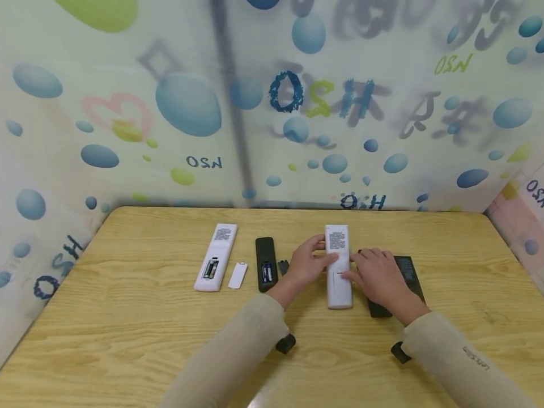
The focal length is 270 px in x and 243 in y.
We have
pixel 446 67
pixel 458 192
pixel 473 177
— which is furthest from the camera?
pixel 458 192

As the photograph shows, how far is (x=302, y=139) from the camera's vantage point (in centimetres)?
57.8

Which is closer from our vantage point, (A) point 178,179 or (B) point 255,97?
(B) point 255,97

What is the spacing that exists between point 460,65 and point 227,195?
57.7cm

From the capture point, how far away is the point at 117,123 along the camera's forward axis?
580mm

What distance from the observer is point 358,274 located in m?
0.49

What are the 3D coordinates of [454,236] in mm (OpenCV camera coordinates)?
(458, 91, 621)

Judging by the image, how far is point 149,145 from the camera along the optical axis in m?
0.62

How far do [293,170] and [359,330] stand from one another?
40.5cm

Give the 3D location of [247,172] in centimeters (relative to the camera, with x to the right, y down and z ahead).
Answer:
(-5.6, -8.1, 64.4)

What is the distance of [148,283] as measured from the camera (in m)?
0.58

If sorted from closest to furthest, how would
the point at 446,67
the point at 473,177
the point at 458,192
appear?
1. the point at 446,67
2. the point at 473,177
3. the point at 458,192

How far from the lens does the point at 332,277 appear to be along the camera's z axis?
52.0 centimetres

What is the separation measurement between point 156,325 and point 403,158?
628mm

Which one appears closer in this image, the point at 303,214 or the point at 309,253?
the point at 309,253

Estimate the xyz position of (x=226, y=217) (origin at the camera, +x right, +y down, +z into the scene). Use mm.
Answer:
(-112, 39, 701)

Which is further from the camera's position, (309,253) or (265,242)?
(265,242)

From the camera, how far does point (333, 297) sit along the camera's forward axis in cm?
51.2

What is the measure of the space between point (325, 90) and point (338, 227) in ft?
0.98

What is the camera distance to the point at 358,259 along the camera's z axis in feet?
1.62

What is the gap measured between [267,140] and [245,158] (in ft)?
0.22

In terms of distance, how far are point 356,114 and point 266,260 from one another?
385mm

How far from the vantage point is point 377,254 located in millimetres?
492
